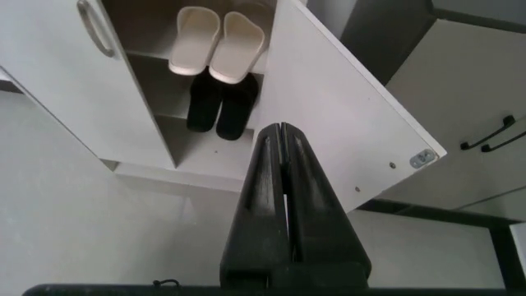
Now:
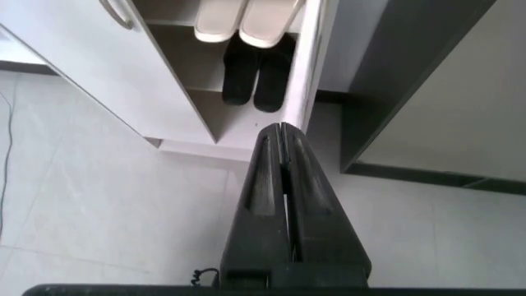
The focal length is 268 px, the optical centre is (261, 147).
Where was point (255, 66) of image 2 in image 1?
[218, 99]
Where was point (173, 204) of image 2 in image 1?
[124, 230]
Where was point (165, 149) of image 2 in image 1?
[121, 172]
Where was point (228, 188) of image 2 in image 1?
[185, 214]
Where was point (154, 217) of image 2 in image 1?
[102, 244]
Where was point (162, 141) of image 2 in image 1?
[119, 163]
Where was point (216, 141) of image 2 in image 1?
[176, 166]
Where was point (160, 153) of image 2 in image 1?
[116, 177]
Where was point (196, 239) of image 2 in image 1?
[147, 267]
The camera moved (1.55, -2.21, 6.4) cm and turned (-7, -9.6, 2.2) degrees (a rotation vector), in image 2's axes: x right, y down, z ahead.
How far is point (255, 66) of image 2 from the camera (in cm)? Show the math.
Match in image 1: (218, 99)
Lens distortion: small
With the camera's turn undone = (218, 99) rotated by (7, 9.6, -2.2) degrees = (260, 66)
Shift in x = 260 - 255 = 5 px, too small to triangulate
Depth: about 69.4 cm
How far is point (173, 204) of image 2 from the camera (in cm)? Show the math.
Match in image 1: (124, 230)
Lens distortion: small
With the camera's turn undone = (124, 230) rotated by (7, 9.6, -2.2) degrees = (182, 195)
Shift in x = 182 - 173 = 9 px, too small to triangulate
Depth: about 103.1 cm
